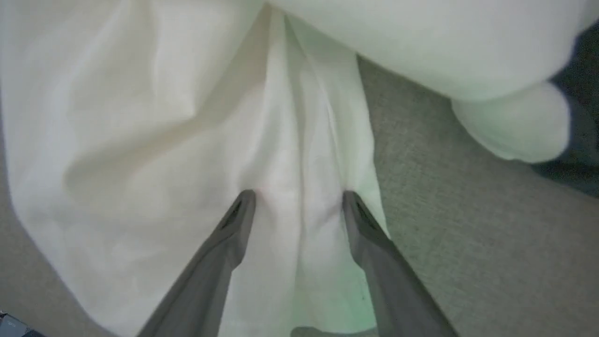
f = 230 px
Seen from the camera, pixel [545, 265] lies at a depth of 99 millimetres.
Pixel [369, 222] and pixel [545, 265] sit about 90 millimetres from each other.
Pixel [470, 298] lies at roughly 98 millimetres from the camera.
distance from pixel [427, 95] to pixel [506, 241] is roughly 75 millimetres
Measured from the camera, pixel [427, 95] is 104 millimetres away.
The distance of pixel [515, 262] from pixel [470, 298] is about 27 millimetres.
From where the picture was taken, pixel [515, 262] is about 99 millimetres away.
